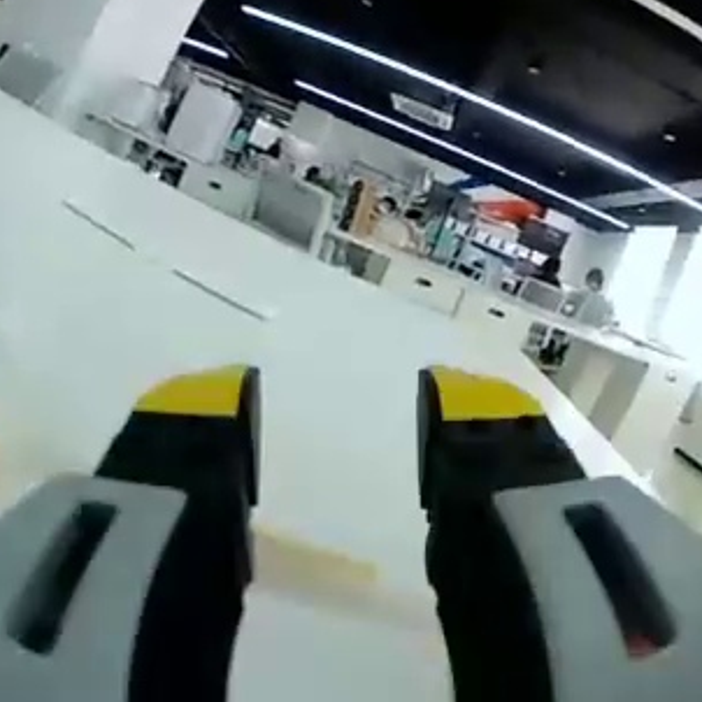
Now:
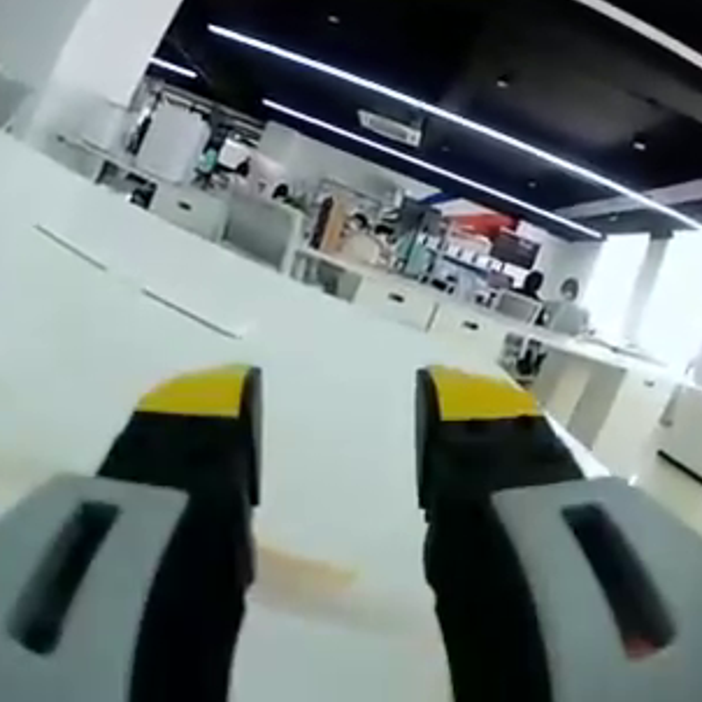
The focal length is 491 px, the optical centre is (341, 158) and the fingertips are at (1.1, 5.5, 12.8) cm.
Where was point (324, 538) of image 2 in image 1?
[336, 532]
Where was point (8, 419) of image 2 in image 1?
[26, 405]
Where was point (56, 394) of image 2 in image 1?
[78, 378]
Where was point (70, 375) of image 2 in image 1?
[94, 358]
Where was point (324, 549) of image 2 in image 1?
[339, 542]
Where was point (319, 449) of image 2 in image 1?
[328, 443]
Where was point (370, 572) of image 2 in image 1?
[387, 565]
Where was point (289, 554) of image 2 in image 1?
[307, 544]
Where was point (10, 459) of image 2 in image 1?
[28, 445]
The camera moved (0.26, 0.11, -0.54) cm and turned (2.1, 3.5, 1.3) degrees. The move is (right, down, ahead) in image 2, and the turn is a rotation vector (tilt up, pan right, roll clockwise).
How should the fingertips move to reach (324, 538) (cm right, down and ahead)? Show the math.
Same point in image 1: (336, 532)
Lens distortion: too large to triangulate
Depth by eye ≈ 19.2 cm
Right of the camera ≈ -0.9 cm
Down from the camera ≈ 19.1 cm
Offset = (right, down, depth) − fingertips = (-0.9, 19.1, 19.2) − (1.1, 5.5, 12.8) = (-2.0, 13.6, 6.4) cm
Between the fingers? no
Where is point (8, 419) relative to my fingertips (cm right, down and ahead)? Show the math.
Same point in image 1: (26, 405)
Lens distortion: too large to triangulate
Depth by eye ≈ 16.9 cm
Right of the camera ≈ -16.0 cm
Down from the camera ≈ 12.5 cm
Offset = (right, down, depth) − fingertips = (-16.0, 12.5, 16.9) − (1.1, 5.5, 12.8) = (-17.1, 7.0, 4.1) cm
Between the fingers? no
